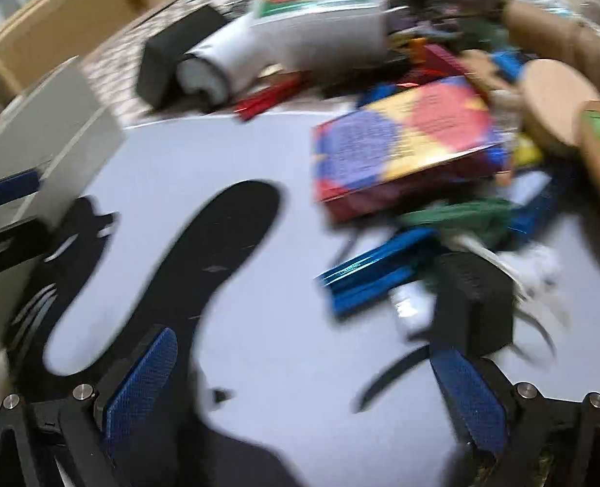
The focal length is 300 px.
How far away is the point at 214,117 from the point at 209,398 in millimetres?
219

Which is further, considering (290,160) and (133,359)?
(290,160)

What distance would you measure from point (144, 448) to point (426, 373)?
0.437 feet

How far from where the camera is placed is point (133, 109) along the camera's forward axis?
0.33m

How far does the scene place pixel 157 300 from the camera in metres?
0.15

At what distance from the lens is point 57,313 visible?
0.557 ft

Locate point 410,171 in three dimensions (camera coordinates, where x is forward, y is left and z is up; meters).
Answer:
(0.116, -0.046, 0.030)

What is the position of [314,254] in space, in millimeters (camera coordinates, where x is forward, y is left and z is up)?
(140, -7, -5)

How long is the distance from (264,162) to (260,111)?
63 mm

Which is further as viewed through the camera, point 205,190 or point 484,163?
point 205,190

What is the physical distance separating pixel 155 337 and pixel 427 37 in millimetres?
247

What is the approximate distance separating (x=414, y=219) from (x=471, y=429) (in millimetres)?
82

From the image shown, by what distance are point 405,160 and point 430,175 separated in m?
0.01

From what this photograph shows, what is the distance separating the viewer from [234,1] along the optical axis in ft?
1.66

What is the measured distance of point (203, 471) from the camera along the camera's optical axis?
96 mm

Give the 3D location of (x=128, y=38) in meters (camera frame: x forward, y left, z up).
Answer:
(0.588, 0.484, 0.572)

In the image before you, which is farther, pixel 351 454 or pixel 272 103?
pixel 272 103

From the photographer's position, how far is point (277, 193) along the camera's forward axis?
0.550 feet

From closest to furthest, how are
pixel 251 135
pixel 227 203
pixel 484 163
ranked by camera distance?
1. pixel 484 163
2. pixel 227 203
3. pixel 251 135

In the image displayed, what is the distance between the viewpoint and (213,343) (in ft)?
0.42

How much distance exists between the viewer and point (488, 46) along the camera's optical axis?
17.7cm

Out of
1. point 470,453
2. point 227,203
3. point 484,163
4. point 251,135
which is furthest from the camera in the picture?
point 251,135

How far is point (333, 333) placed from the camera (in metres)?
0.12
